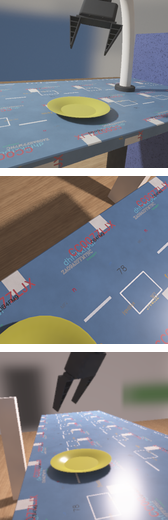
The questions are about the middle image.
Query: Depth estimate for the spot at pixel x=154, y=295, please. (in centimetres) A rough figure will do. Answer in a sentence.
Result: The distance from the camera to the spot at pixel x=154, y=295 is 37 centimetres.
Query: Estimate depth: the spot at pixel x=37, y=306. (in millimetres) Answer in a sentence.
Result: Relative to the camera, the spot at pixel x=37, y=306 sits at a depth of 303 millimetres.
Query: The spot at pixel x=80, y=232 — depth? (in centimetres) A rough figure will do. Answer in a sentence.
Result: The spot at pixel x=80, y=232 appears at a camera distance of 39 centimetres.
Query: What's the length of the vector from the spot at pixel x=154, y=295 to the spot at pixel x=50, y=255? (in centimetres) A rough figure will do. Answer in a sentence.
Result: In the real scene, the spot at pixel x=154, y=295 and the spot at pixel x=50, y=255 are separated by 19 centimetres, point to point.
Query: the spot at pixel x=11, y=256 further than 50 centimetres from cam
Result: Yes.
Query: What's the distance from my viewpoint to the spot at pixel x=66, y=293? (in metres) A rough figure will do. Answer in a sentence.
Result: From where the picture was taken, the spot at pixel x=66, y=293 is about 0.33 metres away.
